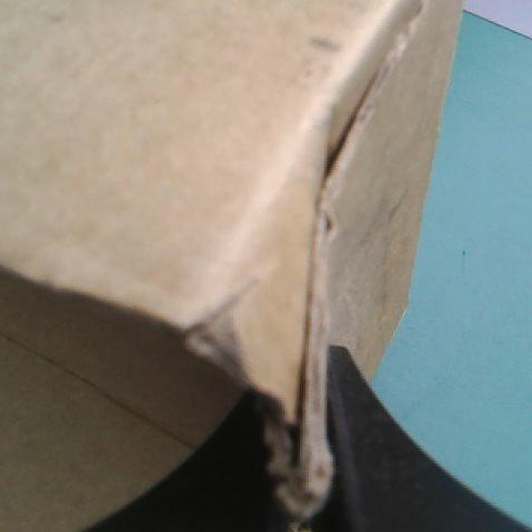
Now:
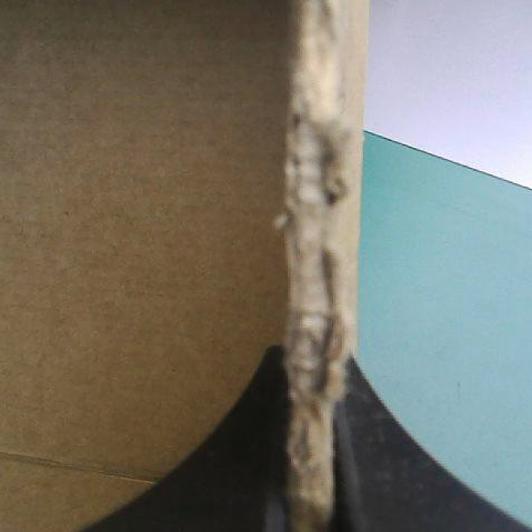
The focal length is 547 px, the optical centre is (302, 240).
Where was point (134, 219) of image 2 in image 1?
out of view
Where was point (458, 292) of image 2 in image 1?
[477, 153]
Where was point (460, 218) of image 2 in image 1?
[490, 74]
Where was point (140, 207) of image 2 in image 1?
out of view
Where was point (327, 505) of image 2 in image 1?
moved
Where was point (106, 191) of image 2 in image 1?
out of view
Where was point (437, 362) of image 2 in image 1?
[442, 225]
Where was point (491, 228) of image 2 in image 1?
[525, 89]
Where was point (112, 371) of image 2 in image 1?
out of view
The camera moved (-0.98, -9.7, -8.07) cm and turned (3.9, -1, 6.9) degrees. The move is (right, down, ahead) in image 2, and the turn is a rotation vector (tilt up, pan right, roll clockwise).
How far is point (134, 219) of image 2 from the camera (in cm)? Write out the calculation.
Match in image 1: out of view, so can't triangulate
Depth: about 16.5 cm
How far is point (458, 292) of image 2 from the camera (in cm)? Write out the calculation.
Match in image 1: (477, 153)
Lens distortion: small
Without the rotation = (477, 153) rotated by (-3.9, 1, -6.9) degrees = (476, 170)
Shift in y = 170 - 292 = -122 px
Pixels from centre = 170 - 240 = -70 px
Depth = (focal length * move down - pixels from centre * move ahead) / shift = (547 * (-9.7) - (-70) * (-8.07)) / (-122) = (-5305.9 - 564.9) / (-122) = -5870.8 / (-122) = 48.1 cm
